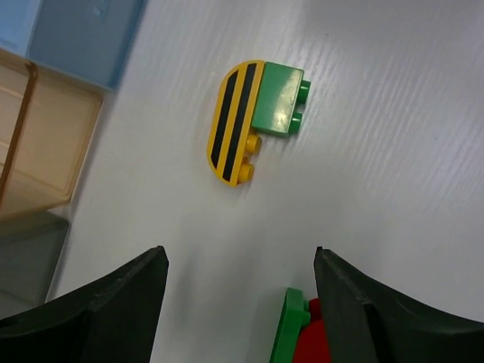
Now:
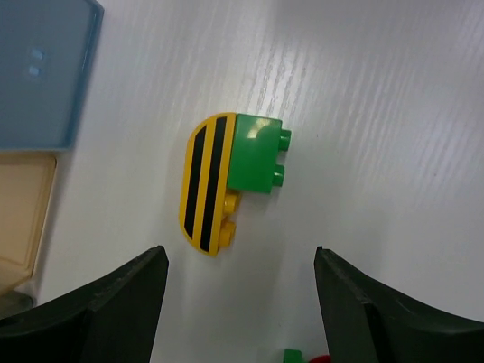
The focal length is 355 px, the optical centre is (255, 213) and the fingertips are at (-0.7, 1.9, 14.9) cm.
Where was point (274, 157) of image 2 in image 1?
[294, 103]
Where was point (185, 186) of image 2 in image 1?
[215, 121]
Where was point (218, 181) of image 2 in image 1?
[244, 119]
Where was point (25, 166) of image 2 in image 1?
[77, 101]
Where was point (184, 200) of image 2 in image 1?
[213, 133]
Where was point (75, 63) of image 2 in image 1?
[127, 13]
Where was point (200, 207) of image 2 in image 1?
[226, 141]
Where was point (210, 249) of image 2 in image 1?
[231, 180]
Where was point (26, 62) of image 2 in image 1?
[92, 3]
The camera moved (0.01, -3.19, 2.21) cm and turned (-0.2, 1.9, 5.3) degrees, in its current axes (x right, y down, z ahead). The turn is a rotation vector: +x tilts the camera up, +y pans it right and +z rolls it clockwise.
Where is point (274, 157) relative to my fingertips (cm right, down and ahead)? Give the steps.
Match in image 1: (294, 103)
Lens distortion: small
Corrected for the turn = (294, 103) rotated by (0.2, -1.9, -5.3) degrees = (272, 99)
Parallax in y = 99 - 157 = -58 px
Pixels from centre = 99 - 213 = -114 px
Depth = (focal length · move down - pixels from centre · move ahead) / parallax = (355 · (-3.19) - (-114) · 2.21) / (-58) = (-1132.45 - (-251.94)) / (-58) = -880.51 / (-58) = 15.2 cm
Right of the camera = (x - centre x) · depth / focal length = (274 - 255) · 15.2 / 355 = 0.8 cm
Down from the camera = (y - centre y) · depth / focal length = (157 - 213) · 15.2 / 355 = -2.4 cm
From the fingertips = (right, down, depth) - fingertips = (0.8, -2.4, 15.2) - (-0.7, 1.9, 14.9) = (1.5, -4.3, 0.3) cm
Between the fingers? no
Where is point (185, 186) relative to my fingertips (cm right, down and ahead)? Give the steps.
Match in image 1: (215, 121)
Lens distortion: small
Corrected for the turn = (215, 121) rotated by (0.2, -1.9, -5.3) degrees = (195, 124)
Parallax in y = 124 - 186 = -62 px
Pixels from centre = 124 - 213 = -89 px
Depth = (focal length · move down - pixels from centre · move ahead) / parallax = (355 · (-3.19) - (-89) · 2.21) / (-62) = (-1132.45 - (-196.69)) / (-62) = -935.76 / (-62) = 15.1 cm
Right of the camera = (x - centre x) · depth / focal length = (185 - 255) · 15.1 / 355 = -3.0 cm
Down from the camera = (y - centre y) · depth / focal length = (186 - 213) · 15.1 / 355 = -1.1 cm
From the fingertips = (right, down, depth) - fingertips = (-3.0, -1.1, 15.1) - (-0.7, 1.9, 14.9) = (-2.3, -3.0, 0.2) cm
Between the fingers? no
